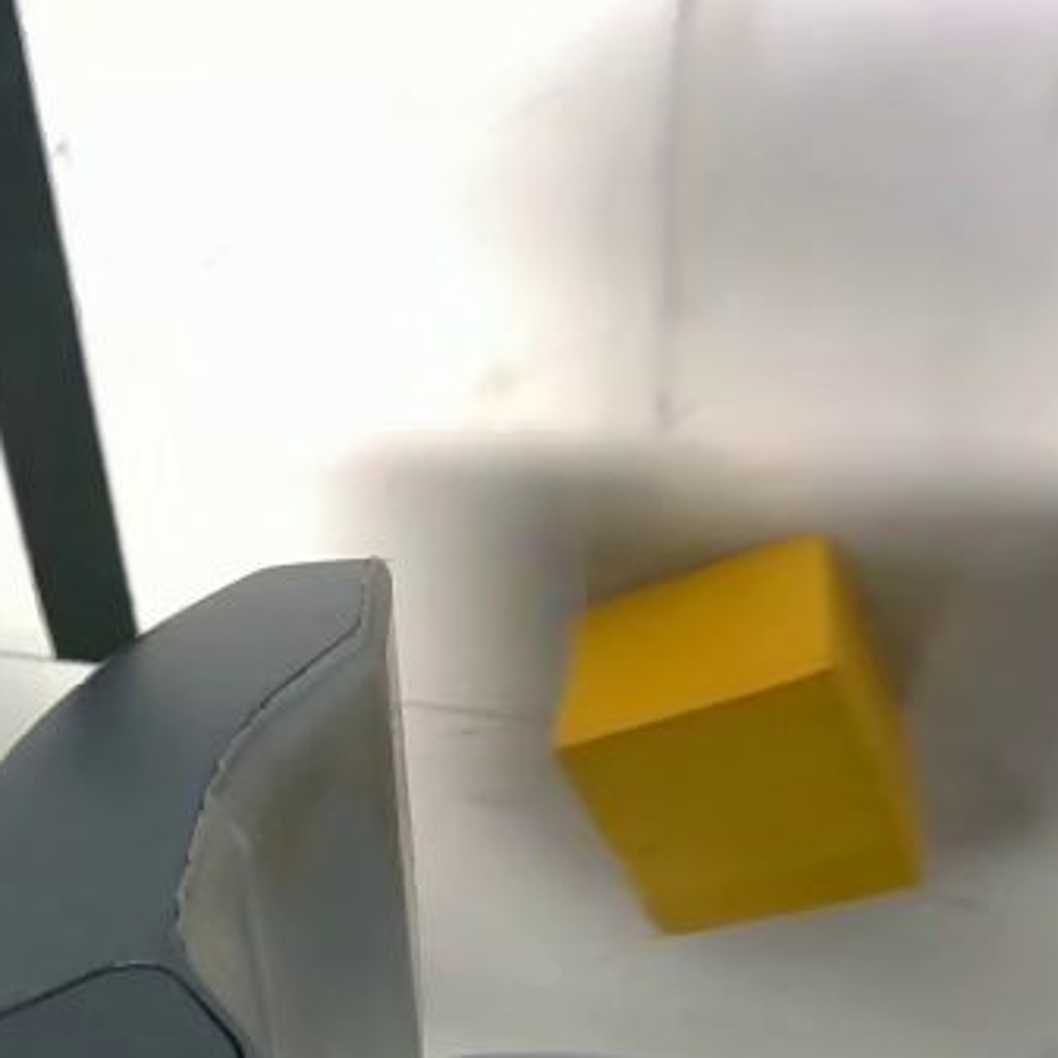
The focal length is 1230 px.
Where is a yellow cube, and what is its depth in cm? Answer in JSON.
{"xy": [733, 748], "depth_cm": 16.9}
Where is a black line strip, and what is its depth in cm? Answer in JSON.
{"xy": [32, 346], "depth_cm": 20.1}
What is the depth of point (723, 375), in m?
0.177
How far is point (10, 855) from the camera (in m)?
0.085
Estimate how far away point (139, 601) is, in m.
0.227
